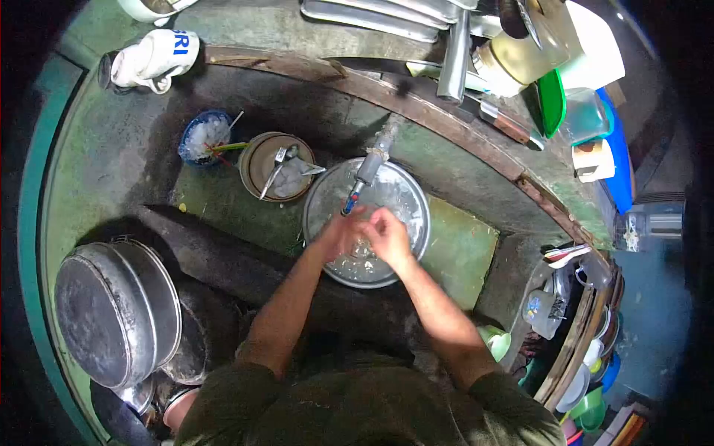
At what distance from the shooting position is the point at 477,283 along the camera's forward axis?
933 mm

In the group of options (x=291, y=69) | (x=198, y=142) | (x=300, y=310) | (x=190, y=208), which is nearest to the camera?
(x=291, y=69)

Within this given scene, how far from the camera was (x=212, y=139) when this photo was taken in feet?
2.186

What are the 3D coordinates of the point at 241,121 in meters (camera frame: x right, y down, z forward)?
(-0.512, -0.533, 0.889)

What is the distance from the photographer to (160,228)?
20.25 inches

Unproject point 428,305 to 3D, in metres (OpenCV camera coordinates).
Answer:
(0.144, 0.131, 0.397)

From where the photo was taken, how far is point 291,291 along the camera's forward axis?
406 millimetres

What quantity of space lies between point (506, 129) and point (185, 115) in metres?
0.906

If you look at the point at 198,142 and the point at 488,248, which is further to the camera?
the point at 488,248

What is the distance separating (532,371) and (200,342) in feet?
6.082

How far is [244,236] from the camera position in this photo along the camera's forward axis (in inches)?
30.89

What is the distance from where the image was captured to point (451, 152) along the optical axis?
0.467 metres

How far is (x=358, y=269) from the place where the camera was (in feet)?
2.191

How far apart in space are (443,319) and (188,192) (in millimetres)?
948

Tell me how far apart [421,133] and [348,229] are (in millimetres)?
279

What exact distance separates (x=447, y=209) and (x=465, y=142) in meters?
0.561

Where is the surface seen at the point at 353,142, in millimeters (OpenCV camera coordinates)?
(6, -273, 636)

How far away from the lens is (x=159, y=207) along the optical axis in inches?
24.84

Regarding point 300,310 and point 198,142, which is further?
point 198,142

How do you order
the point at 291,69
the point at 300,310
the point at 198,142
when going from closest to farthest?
the point at 291,69
the point at 300,310
the point at 198,142

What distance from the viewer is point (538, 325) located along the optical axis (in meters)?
0.566

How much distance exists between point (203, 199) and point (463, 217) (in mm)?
1063
